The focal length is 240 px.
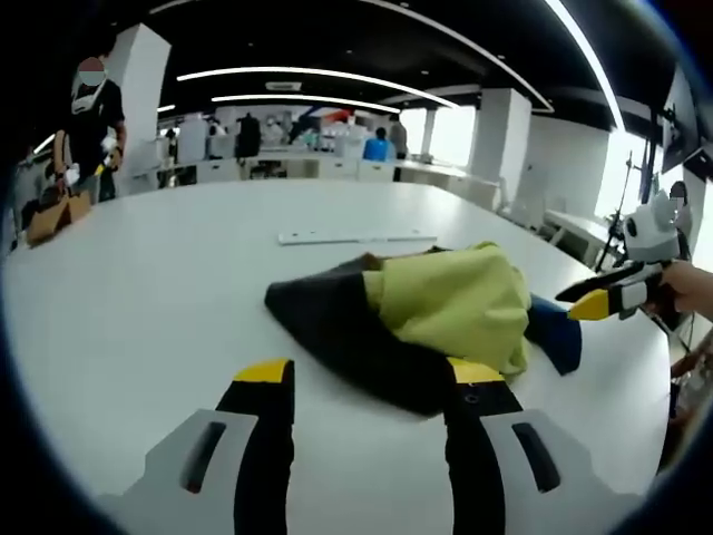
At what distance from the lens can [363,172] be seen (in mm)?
2228

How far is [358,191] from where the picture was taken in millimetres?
731

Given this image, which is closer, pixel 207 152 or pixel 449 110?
pixel 207 152

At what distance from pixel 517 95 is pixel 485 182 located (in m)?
2.186

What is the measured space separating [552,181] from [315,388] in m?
5.084

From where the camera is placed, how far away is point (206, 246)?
11.85 inches

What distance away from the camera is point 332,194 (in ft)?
2.144

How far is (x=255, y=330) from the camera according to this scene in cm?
18.4

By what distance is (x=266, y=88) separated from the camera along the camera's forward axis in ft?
14.577

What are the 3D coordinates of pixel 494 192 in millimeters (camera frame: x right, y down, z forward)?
(1865, -1020, 2991)

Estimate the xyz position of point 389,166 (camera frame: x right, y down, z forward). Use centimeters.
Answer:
(23.9, -98.7, 230.4)

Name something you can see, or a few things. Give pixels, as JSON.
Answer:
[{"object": "white table", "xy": [135, 300]}]

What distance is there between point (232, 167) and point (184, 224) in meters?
1.726

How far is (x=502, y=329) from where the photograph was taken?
140 mm

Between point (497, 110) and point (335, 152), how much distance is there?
10.698 ft

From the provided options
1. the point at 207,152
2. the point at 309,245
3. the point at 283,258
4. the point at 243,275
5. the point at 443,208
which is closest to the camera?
the point at 243,275

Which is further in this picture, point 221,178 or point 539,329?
point 221,178

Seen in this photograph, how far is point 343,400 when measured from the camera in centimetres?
14.0
